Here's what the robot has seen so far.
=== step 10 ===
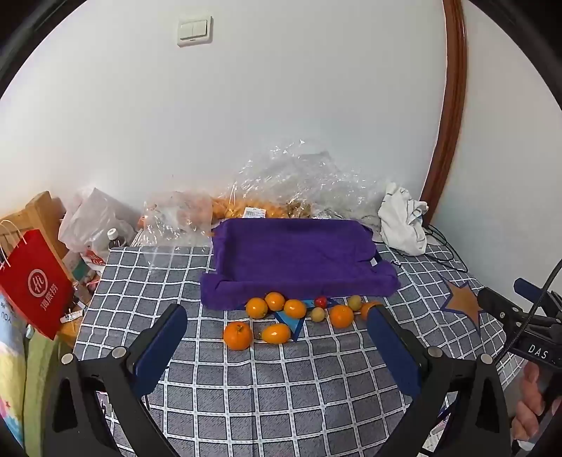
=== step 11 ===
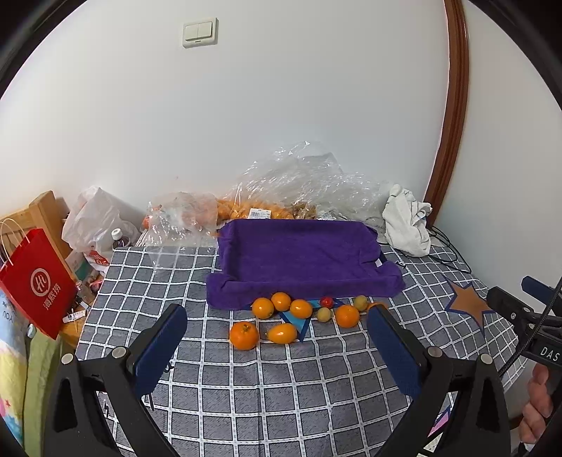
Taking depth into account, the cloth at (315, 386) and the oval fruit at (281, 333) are 92 millimeters apart.
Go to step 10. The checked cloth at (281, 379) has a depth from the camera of 248 millimeters.
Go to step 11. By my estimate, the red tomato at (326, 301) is 347 millimeters from the camera.
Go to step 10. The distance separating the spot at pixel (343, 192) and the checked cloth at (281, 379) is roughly 511 millimeters.
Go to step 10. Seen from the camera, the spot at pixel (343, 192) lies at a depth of 593 millimeters.
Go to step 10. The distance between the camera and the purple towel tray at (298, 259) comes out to 449 millimeters.
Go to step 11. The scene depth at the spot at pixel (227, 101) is 458 millimeters.
